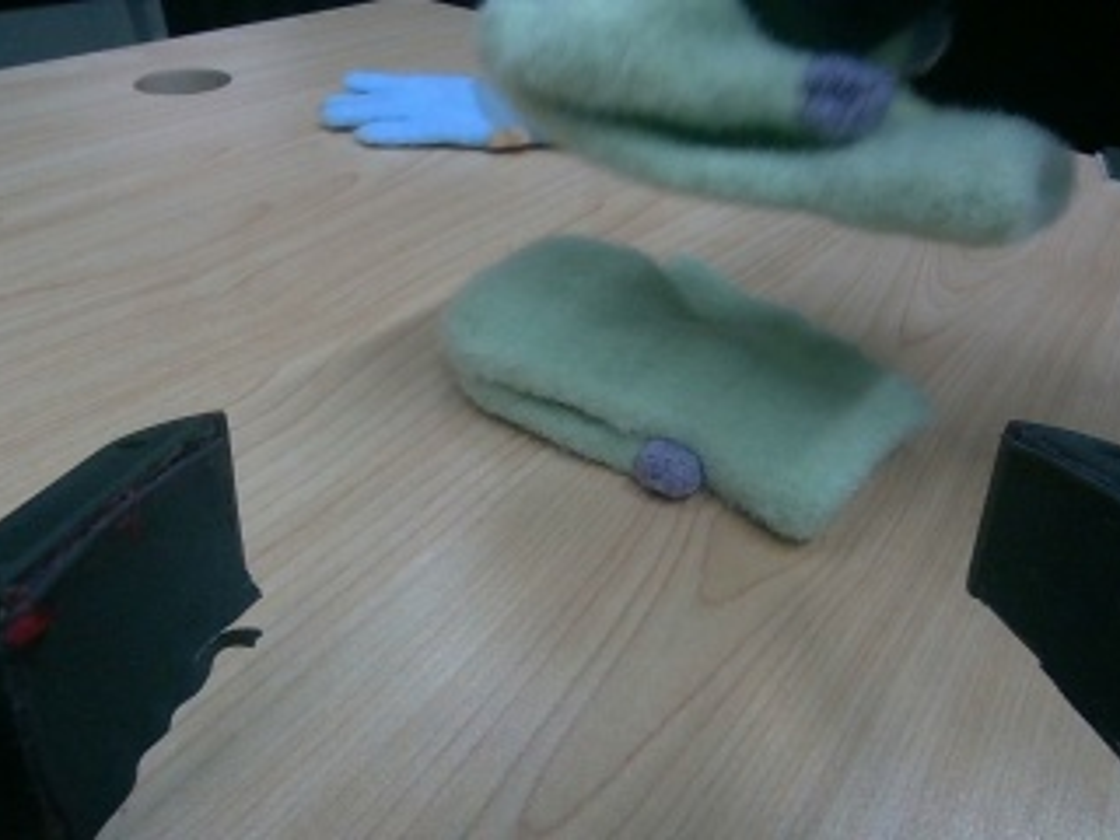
closer to camera: the blue glove or the face mitten near 673,376?
face mitten
How long does the face mitten near 673,376 measure from end to end? Give it in inches. Digits only.
4.2
